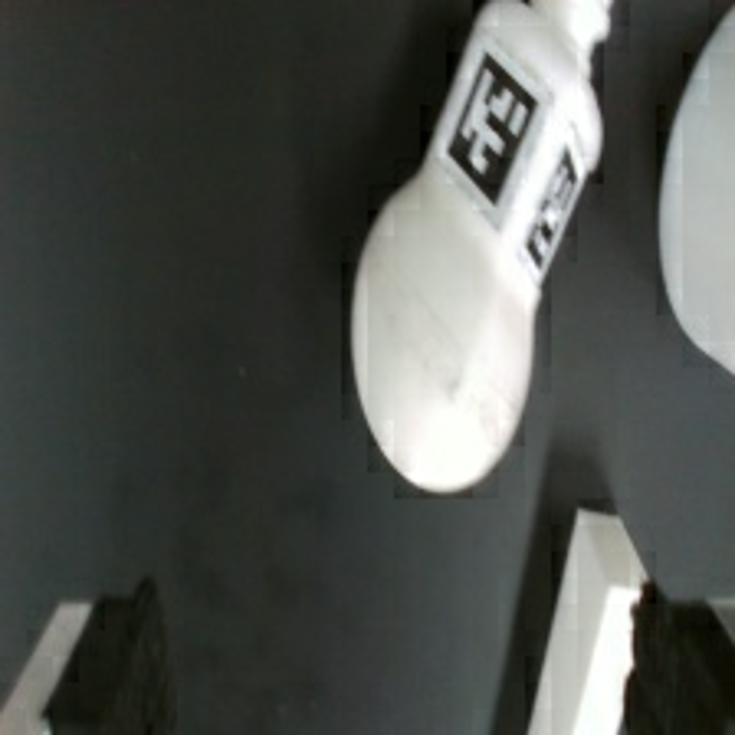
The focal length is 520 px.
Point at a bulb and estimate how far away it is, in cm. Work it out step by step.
Pixel: (461, 296)
Edge pixels: (386, 205), (552, 256)
Size in pixels = √((552 - 386)² + (256 - 205)²) = 174 px
Physical size ≈ 5.5 cm
Distance = focal length · physical size / size in pixels = 520 · 5.5 / 174 = 16.4 cm
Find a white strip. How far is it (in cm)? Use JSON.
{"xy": [602, 608], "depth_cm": 21.8}
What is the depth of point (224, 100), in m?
0.186
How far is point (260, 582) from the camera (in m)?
0.238
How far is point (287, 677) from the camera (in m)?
0.252
